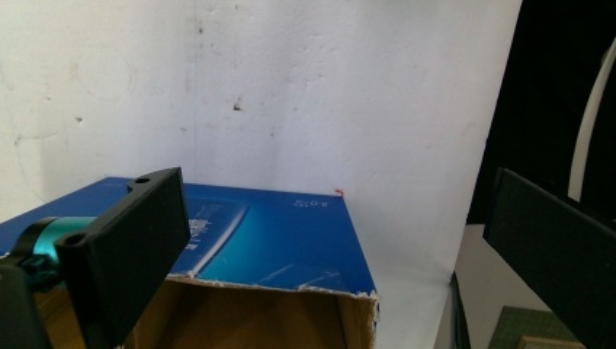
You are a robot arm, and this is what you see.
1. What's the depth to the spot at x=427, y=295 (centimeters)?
37.5 centimeters
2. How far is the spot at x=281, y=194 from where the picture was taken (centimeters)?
32.4 centimeters
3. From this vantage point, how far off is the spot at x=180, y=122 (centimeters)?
31.1 centimeters
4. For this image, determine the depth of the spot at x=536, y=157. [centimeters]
41.0 centimeters
